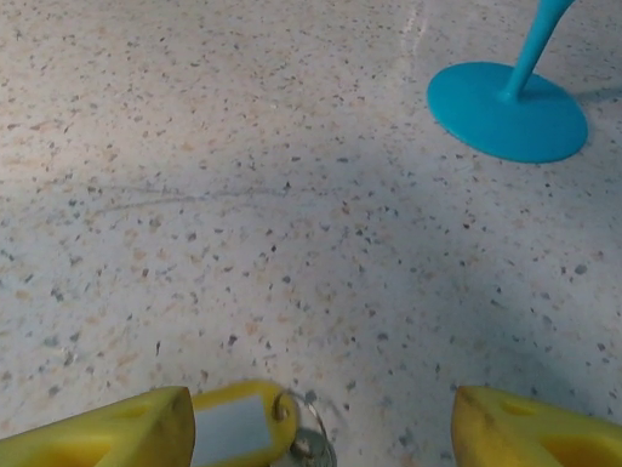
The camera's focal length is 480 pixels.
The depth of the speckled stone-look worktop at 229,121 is 20.0 centimetres.
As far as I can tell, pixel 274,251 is 15.9 centimetres from the camera.
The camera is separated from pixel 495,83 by 22.6 centimetres.
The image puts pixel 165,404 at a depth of 8.2 centimetres.
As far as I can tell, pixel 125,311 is 14.1 centimetres from the camera.
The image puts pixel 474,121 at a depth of 20.8 centimetres.
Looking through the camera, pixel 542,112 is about 21.6 centimetres away.
